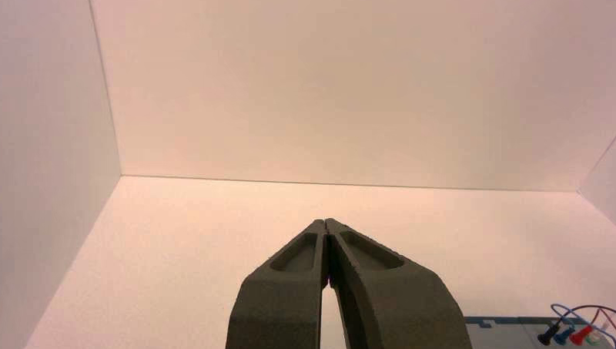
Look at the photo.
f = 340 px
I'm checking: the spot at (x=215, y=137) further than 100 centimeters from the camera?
no
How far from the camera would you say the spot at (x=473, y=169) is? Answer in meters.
0.785
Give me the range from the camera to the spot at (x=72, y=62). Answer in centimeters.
47.8
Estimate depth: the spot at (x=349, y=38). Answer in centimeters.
58.3
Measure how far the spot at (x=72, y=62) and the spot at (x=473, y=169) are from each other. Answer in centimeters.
80.7
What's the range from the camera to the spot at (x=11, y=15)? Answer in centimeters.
35.8
